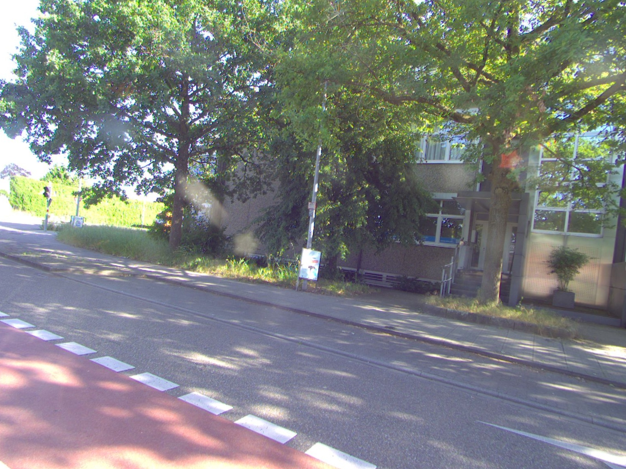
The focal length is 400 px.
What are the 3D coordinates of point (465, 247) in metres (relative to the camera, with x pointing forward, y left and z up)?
(15.67, -5.78, -0.48)

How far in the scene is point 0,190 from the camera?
56419 mm

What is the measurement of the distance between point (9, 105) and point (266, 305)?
31.8ft

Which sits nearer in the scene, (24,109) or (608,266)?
(24,109)

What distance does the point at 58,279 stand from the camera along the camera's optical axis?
9854mm

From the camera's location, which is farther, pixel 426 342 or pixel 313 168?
pixel 313 168

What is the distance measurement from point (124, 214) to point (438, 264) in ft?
228

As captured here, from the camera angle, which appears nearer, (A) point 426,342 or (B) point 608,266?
(A) point 426,342

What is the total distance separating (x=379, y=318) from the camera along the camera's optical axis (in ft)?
30.2

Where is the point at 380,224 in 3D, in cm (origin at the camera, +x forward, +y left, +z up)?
(1734, -282, 41)

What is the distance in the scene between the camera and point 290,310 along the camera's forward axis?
9.21m

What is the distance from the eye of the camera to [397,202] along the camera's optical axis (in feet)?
48.1

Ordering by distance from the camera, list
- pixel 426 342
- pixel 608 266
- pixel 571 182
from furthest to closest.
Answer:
pixel 608 266 → pixel 571 182 → pixel 426 342

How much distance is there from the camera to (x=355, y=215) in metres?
13.9

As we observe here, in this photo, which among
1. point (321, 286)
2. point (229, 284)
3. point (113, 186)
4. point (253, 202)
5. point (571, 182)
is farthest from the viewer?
point (253, 202)

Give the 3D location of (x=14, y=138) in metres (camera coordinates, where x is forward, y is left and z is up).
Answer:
(13.88, 10.53, 3.27)

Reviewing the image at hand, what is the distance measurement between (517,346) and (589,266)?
35.0 feet

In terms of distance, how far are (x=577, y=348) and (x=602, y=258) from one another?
958 cm

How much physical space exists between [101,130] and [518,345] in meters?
15.9

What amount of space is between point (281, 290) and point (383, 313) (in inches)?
129

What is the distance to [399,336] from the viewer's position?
26.3 feet

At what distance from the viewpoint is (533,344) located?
27.6 ft

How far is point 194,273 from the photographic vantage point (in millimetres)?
13147
